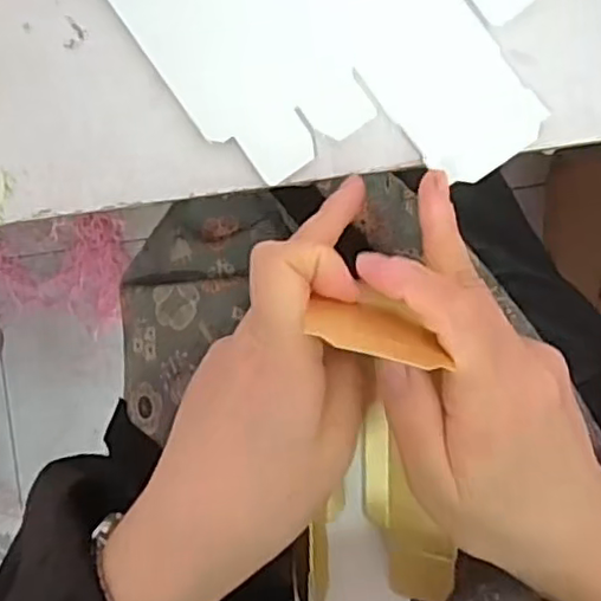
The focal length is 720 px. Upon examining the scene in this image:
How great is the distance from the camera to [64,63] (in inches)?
12.35

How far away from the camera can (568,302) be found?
17.51 inches

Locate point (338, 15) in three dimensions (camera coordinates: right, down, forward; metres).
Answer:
(0.016, -0.124, 0.305)

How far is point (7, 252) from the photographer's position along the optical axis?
42.74 inches

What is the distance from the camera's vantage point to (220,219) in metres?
0.502

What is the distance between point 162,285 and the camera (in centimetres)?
48.7

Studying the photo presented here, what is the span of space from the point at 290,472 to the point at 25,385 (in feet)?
3.170

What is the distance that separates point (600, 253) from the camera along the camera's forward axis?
771 millimetres

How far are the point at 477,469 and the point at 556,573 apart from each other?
0.058 metres

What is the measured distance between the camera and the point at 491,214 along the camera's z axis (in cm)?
42.2

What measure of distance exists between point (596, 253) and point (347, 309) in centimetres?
58.9

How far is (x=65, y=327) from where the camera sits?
3.613 feet

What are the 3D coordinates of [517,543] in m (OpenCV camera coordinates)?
(0.078, 0.087, 0.282)

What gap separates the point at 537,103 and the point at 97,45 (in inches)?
7.58

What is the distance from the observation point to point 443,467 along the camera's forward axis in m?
0.266

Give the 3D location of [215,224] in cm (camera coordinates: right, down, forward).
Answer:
(-6.0, -5.5, 50.1)

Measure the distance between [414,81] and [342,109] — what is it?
0.033 m
